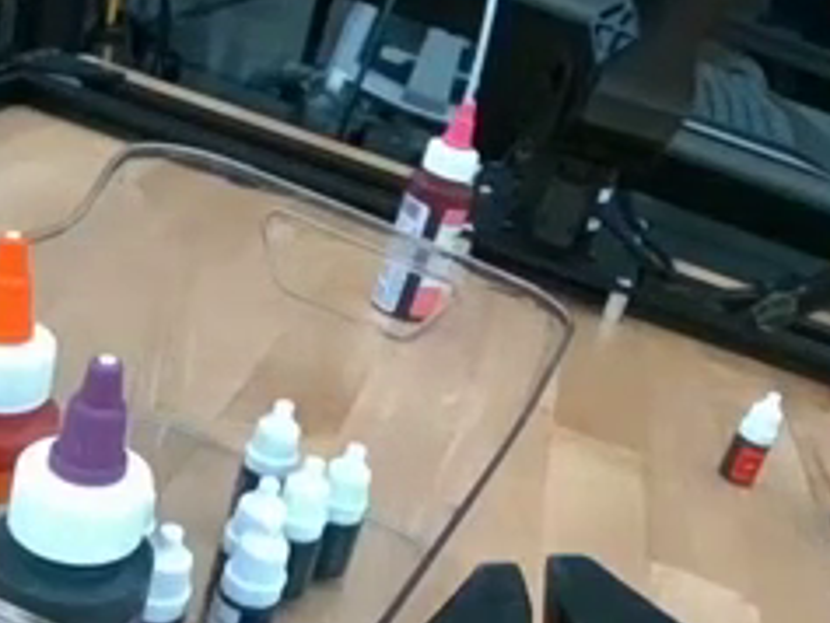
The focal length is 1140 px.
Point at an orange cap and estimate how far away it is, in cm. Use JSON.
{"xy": [1, 327], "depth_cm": 25.4}
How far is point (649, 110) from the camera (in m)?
0.681
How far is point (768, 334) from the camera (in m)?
0.776
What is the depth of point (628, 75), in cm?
66.6
